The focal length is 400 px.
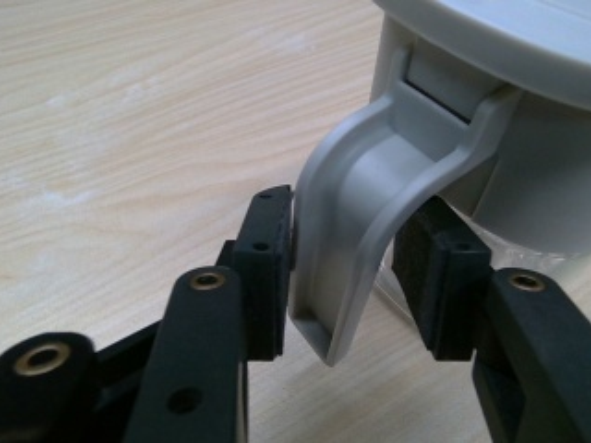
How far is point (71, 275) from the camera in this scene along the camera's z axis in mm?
166

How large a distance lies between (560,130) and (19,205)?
0.690 ft

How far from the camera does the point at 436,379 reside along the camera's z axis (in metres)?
0.136

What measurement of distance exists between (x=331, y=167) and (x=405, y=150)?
17 mm

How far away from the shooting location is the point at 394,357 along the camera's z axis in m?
0.141

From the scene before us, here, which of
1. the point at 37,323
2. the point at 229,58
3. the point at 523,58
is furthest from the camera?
the point at 229,58

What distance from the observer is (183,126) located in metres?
0.219

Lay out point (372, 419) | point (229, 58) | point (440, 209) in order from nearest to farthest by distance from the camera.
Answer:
point (440, 209), point (372, 419), point (229, 58)

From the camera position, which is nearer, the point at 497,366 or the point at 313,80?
the point at 497,366

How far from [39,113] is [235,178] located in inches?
4.82

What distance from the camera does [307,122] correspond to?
0.718ft

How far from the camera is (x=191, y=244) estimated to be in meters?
0.173

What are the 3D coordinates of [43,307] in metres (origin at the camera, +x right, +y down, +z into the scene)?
(-0.096, 0.033, 0.158)

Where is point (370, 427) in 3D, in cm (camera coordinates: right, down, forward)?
(2.4, 6.7, 12.8)

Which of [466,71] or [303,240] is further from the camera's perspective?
[303,240]

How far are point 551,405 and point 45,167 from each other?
224 mm

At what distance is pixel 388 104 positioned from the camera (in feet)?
0.289

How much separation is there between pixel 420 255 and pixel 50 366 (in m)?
0.071

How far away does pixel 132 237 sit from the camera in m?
0.177

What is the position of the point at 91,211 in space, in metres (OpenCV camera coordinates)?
(-0.091, -0.005, 0.186)

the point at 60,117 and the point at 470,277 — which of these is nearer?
the point at 470,277

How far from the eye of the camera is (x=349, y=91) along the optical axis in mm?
236

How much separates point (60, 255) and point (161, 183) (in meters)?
0.052
